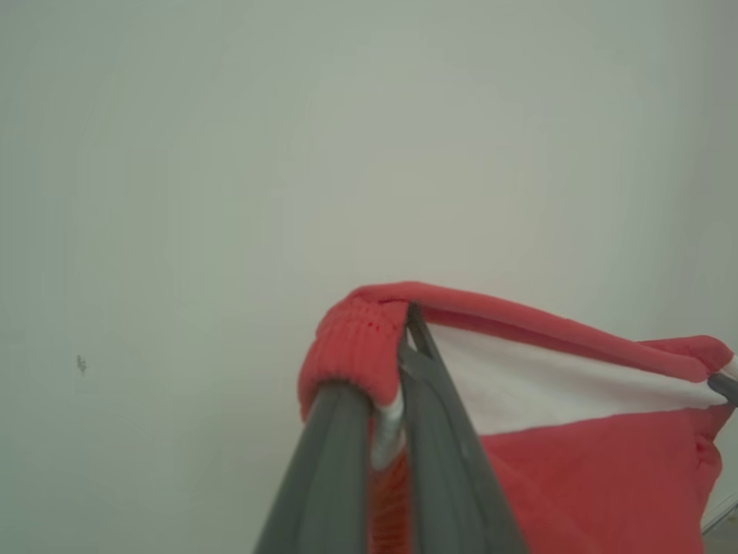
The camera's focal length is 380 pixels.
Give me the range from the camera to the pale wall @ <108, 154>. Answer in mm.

I'd say 166mm.

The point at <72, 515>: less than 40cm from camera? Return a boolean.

True

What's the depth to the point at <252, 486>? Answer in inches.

It's about 8.9in away.

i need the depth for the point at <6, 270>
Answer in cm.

Maybe 15.6cm.

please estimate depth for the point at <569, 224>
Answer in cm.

About 32.0cm from the camera.

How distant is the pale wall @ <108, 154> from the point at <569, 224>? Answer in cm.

roughly 33.0cm

